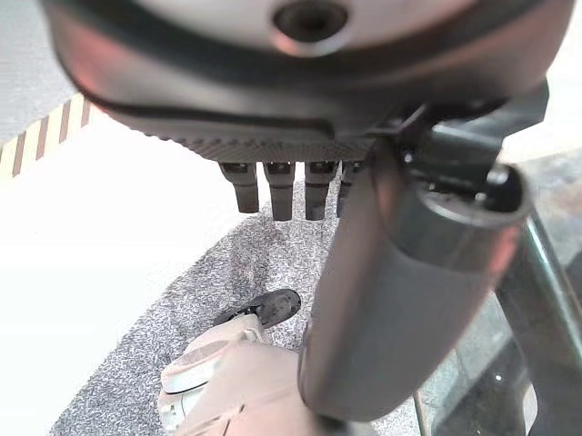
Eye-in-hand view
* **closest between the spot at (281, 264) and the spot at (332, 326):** spot at (332, 326)
